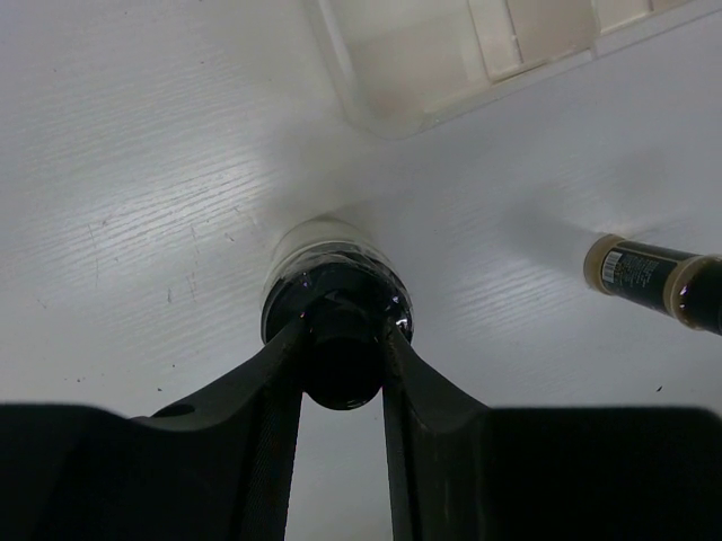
Prompt: Which is closer: the point at 266,370, the point at 232,185? Tell me briefly.
Response: The point at 266,370 is closer to the camera.

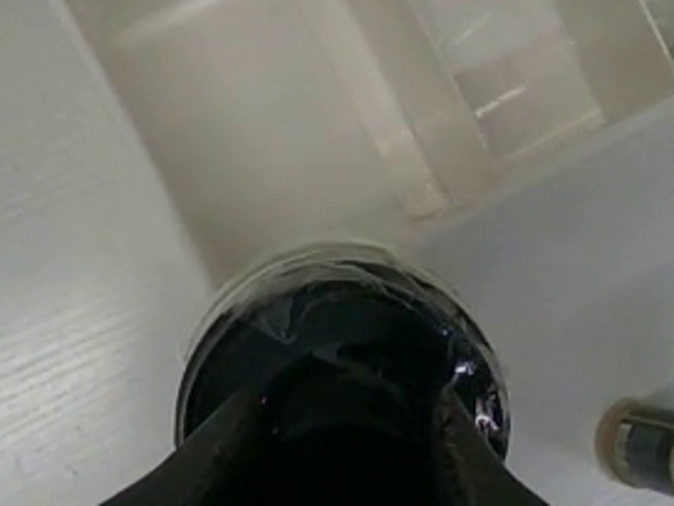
Prompt: Which is closer: the point at 263,385, the point at 553,479? Tell me briefly.
Response: The point at 263,385 is closer to the camera.

